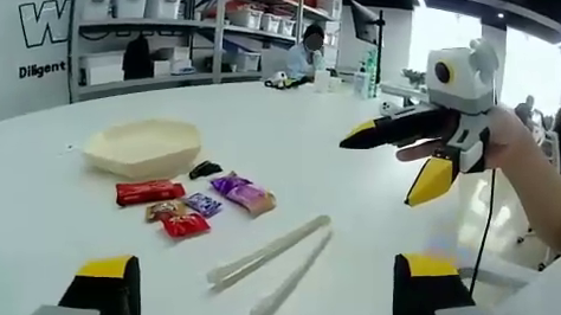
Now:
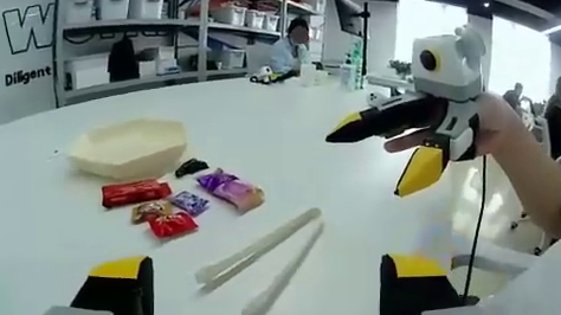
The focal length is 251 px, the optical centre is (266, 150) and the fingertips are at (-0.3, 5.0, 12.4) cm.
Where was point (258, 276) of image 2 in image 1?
[267, 279]
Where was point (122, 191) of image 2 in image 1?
[135, 190]
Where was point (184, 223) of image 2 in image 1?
[196, 224]
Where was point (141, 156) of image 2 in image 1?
[155, 156]
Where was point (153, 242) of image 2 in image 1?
[166, 241]
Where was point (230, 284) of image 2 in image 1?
[239, 286]
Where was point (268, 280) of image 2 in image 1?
[276, 283]
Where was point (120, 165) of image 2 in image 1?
[134, 164]
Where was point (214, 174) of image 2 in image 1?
[228, 177]
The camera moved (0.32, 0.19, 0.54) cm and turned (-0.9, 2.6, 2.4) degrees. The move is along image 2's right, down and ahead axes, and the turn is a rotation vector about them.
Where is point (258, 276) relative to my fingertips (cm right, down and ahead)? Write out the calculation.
In image 1: (267, 279)
Lens distortion: too large to triangulate
Depth by eye: about 17.9 cm
Right of the camera: about -0.6 cm
Down from the camera: about 9.8 cm
From the fingertips = (right, down, depth) - fingertips = (-0.6, 9.8, 17.9) - (-0.3, 5.0, 12.4) = (-0.3, 4.8, 5.5) cm
Between the fingers? no
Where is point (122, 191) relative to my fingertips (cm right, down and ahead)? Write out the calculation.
In image 1: (135, 190)
Lens distortion: too large to triangulate
Depth by eye: about 25.2 cm
Right of the camera: about -16.5 cm
Down from the camera: about 4.6 cm
From the fingertips = (right, down, depth) - fingertips = (-16.5, 4.6, 25.2) - (-0.3, 5.0, 12.4) = (-16.2, -0.4, 12.8) cm
Between the fingers? no
